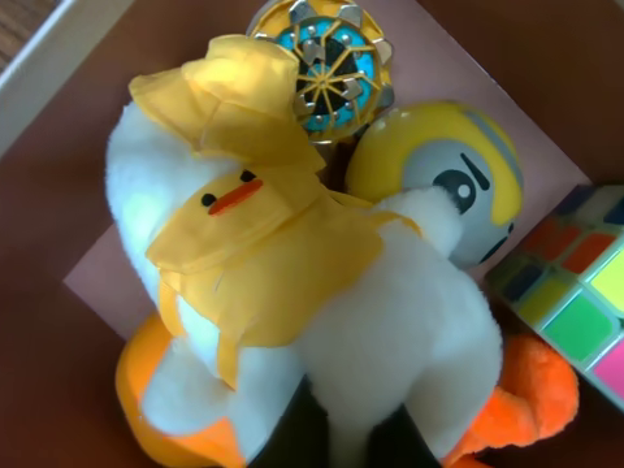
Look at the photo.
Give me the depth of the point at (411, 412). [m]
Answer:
Roughly 0.076m.
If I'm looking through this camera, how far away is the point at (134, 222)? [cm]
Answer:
Around 10.3cm.
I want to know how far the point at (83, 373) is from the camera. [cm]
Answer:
About 16.3cm from the camera.
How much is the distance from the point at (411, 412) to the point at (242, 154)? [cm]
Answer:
Around 6.8cm.
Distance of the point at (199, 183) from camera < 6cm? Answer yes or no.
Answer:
No
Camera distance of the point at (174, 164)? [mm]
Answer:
The point at (174, 164) sits about 102mm away.
